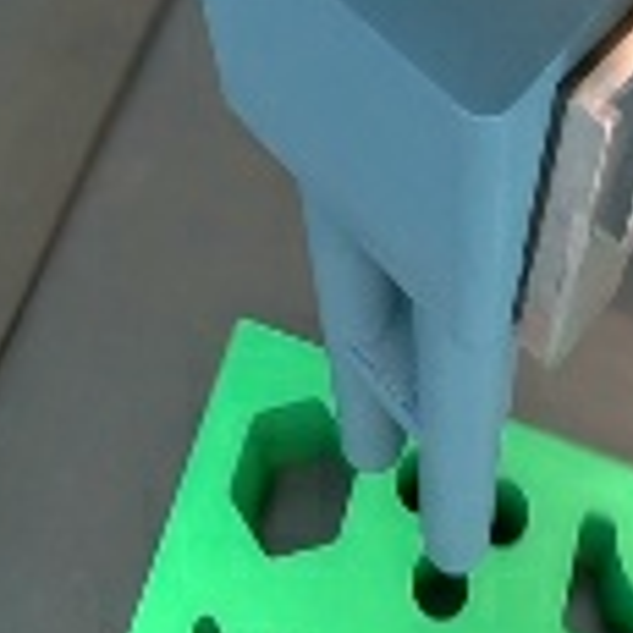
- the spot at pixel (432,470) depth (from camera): 7.9 inches
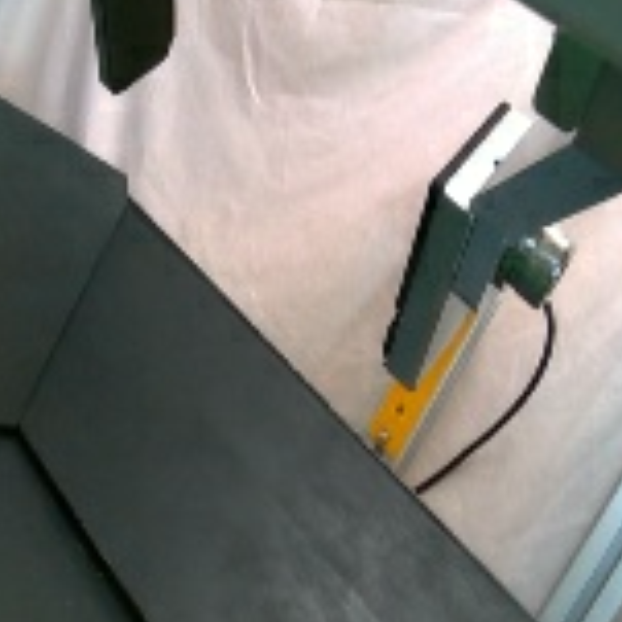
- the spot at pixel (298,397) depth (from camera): 21.2 inches
